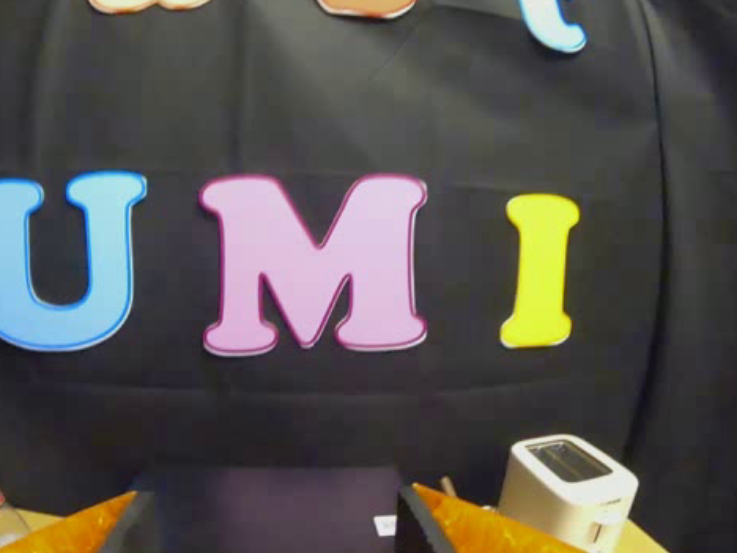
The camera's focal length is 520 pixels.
The real-world distance between point [104, 271] and the white pop-up toaster @ [567, 490] is approximately 74 centimetres.
The real-world distance between point [605, 191] and point [235, 246] is approximately 73 centimetres.
The real-world distance between point [388, 430] and point [350, 219] is approximately 40 centimetres.
The real-world distance between point [419, 312] and point [342, 92] is approximately 44 centimetres.
The distance from the camera to the white pop-up toaster @ [567, 490] is 56 centimetres.
Point [605, 191] lies at roughly 96 centimetres from the camera.
